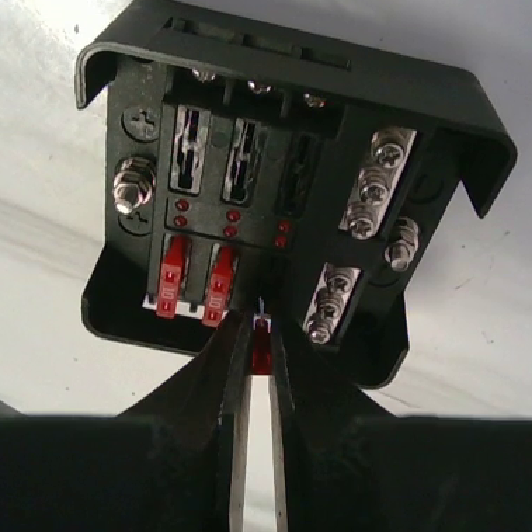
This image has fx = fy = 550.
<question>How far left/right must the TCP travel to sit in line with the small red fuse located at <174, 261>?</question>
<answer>Looks like 1.9 cm left.</answer>
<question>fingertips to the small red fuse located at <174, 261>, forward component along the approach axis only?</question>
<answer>Something like 0.7 cm.</answer>
